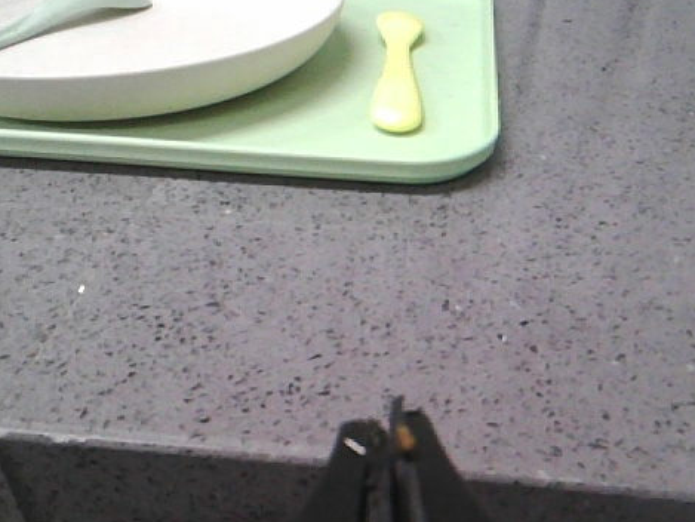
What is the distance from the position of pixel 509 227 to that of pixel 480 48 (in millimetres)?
174

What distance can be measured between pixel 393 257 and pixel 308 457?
86 millimetres

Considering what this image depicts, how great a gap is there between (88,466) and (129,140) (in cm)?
13.6

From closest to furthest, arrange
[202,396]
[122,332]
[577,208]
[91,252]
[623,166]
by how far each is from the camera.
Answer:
[202,396] < [122,332] < [91,252] < [577,208] < [623,166]

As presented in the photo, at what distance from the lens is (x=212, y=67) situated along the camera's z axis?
29.2 cm

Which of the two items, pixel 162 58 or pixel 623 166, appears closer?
pixel 623 166

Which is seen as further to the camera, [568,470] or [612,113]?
[612,113]

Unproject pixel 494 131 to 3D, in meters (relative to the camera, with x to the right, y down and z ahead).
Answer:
(0.058, -0.051, 0.287)

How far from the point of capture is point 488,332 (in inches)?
8.19

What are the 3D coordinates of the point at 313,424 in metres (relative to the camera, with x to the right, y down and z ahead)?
(-0.008, 0.041, 0.181)

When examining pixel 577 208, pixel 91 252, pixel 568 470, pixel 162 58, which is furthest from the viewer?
pixel 162 58

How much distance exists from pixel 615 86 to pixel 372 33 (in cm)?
13.9

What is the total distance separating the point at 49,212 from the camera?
264 millimetres

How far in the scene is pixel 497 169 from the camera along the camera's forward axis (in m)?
0.289

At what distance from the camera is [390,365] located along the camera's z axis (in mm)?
198

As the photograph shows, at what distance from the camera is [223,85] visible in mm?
303

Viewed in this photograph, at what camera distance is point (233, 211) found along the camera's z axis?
0.264m

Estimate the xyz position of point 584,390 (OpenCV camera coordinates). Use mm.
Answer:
(62, 34, 189)

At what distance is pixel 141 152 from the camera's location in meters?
0.278

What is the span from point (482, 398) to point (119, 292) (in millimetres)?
114

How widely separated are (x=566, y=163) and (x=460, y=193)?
51mm

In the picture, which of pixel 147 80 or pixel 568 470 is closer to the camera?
pixel 568 470

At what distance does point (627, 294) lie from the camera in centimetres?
22.2
